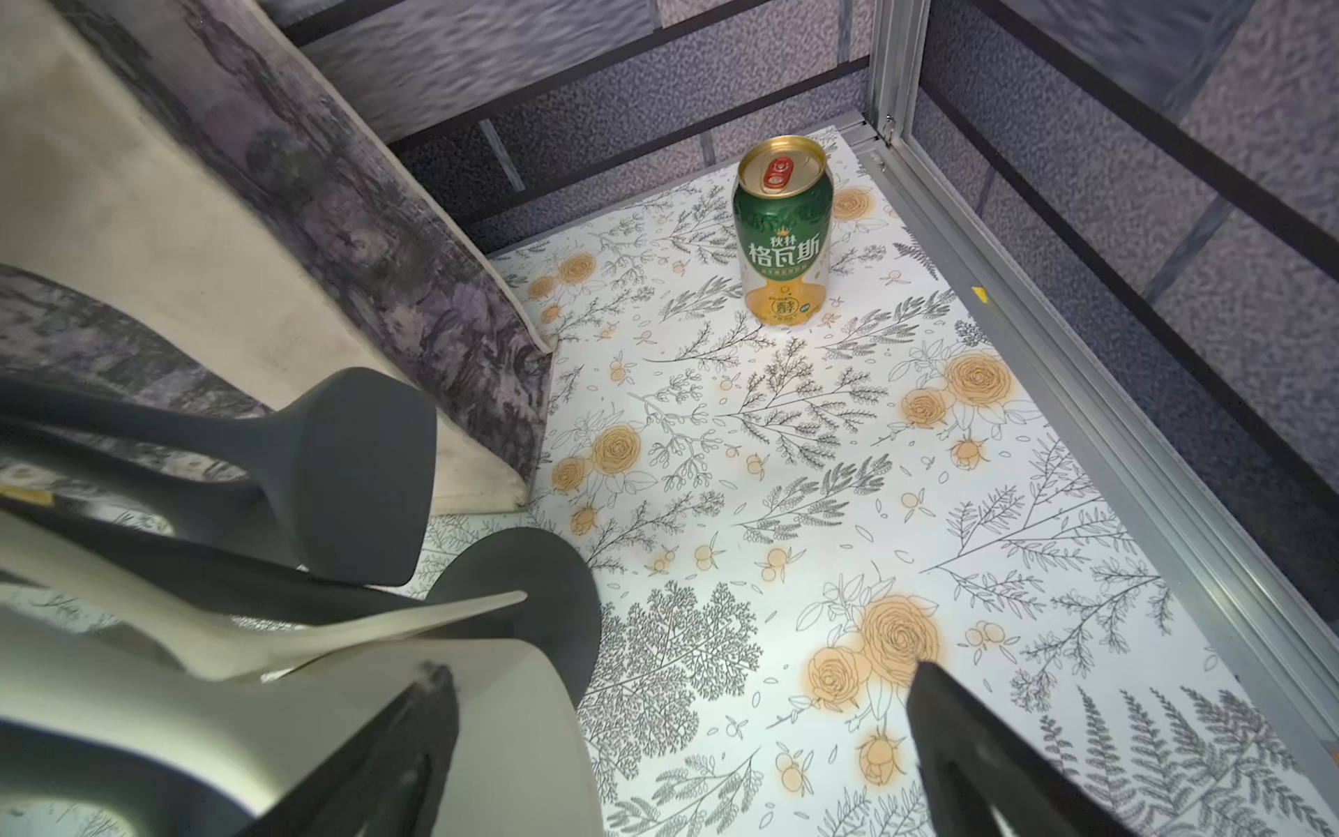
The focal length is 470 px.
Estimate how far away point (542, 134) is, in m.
0.478
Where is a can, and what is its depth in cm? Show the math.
Location: (783, 184)
Edge pixels: (736, 231), (829, 231)
Apparent size = 829 - 736 = 93 px
Real size: about 6.0 cm
Distance from the camera = focal length * real size / apparent size = 470 * 6.0 / 93 = 30.3 cm
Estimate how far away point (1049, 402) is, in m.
0.314
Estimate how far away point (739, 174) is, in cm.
30.7
